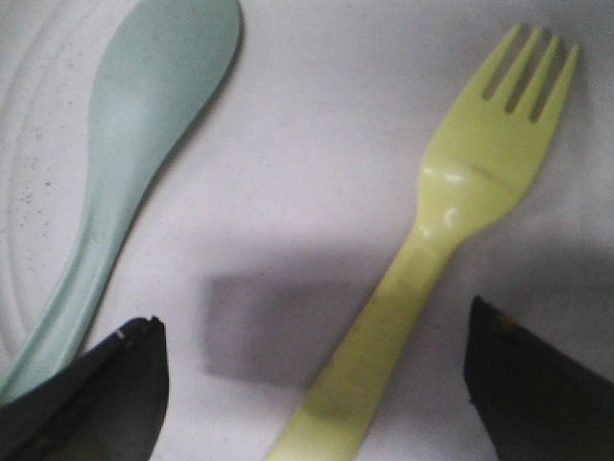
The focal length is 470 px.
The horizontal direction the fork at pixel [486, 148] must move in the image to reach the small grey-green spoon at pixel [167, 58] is left.
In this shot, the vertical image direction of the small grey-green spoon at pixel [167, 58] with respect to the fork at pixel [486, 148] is up.
